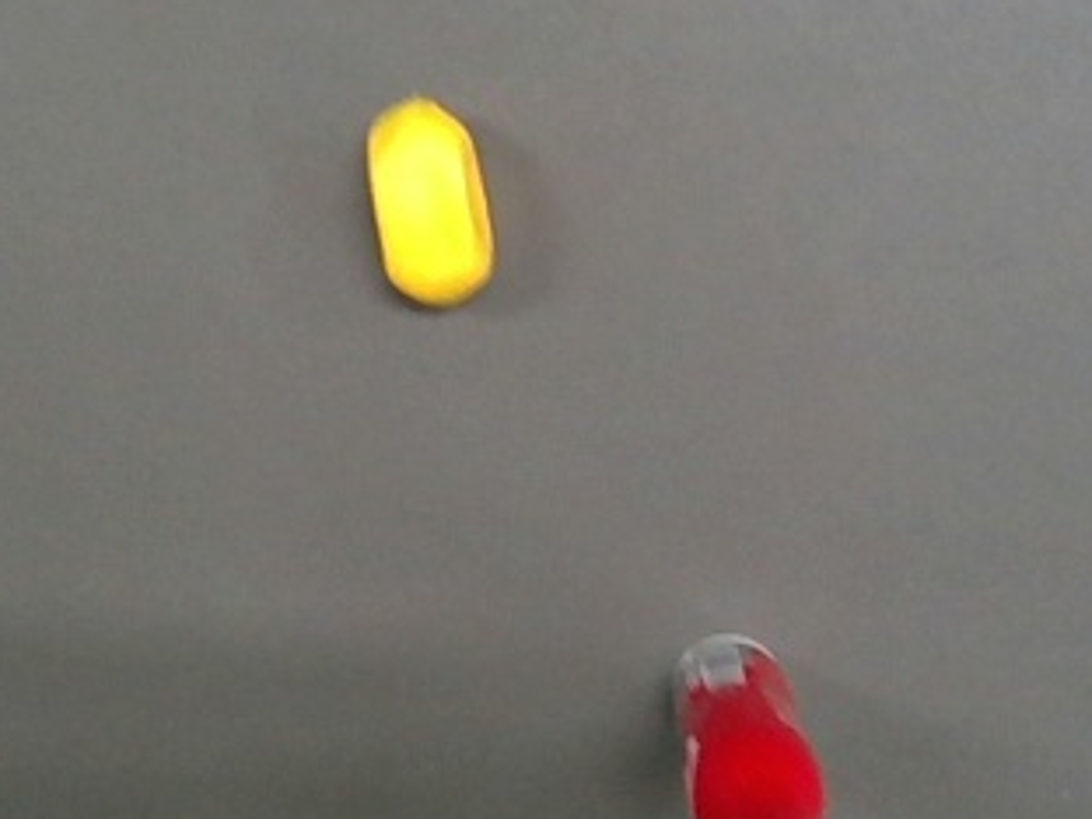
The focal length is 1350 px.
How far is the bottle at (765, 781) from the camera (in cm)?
50.2
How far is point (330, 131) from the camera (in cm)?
58.2
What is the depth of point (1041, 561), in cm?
60.6
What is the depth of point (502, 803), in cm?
63.0
